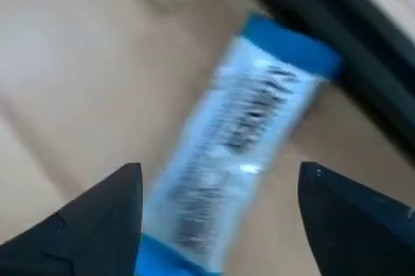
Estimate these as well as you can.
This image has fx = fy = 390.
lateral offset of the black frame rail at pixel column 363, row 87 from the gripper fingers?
4.5 centimeters right
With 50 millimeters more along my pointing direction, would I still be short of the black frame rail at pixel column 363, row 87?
No
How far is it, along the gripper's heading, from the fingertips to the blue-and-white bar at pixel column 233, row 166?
0.9 centimeters
